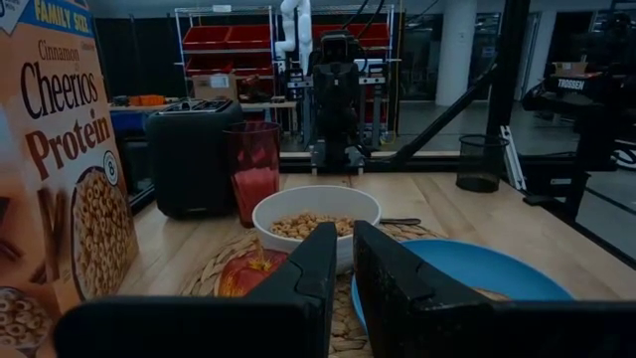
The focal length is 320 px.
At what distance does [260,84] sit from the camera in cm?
320.2

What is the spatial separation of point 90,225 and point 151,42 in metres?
4.774

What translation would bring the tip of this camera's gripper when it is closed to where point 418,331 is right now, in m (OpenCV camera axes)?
(0.007, 0.007, -0.053)

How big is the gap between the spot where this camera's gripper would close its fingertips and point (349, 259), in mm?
239

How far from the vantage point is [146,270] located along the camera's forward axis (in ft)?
1.350

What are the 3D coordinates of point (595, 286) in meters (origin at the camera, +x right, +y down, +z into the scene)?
(0.321, 0.122, 0.370)

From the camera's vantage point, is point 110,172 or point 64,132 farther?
point 110,172

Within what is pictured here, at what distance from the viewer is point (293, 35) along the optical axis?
2668 millimetres

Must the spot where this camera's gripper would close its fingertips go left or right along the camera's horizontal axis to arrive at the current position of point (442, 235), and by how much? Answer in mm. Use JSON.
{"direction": "right", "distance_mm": 176}

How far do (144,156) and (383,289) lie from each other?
3234 millimetres

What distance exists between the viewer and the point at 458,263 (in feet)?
1.213

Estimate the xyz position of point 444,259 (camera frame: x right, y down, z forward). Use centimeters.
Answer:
(14.6, 9.0, 37.5)

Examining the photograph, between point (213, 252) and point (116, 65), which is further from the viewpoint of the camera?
point (116, 65)

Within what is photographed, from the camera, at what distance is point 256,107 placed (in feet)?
9.450

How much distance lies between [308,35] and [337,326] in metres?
2.649

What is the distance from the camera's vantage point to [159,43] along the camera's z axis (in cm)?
423.5

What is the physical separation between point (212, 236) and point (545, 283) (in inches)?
16.75

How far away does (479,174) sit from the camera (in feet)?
2.114

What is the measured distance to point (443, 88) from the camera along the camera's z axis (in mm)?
5436

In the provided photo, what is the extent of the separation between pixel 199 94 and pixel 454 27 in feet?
14.253

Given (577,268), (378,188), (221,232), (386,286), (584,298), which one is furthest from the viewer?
(378,188)

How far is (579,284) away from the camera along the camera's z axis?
1.223 ft

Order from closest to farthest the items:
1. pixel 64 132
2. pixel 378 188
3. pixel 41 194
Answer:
pixel 41 194
pixel 64 132
pixel 378 188

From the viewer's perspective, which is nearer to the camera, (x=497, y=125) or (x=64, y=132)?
(x=64, y=132)

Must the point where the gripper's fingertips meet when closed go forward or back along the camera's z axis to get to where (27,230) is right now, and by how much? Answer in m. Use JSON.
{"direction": "forward", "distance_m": 0.126}

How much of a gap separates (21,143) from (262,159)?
29.6 centimetres

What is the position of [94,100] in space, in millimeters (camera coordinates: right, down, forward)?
(-248, -89, 350)
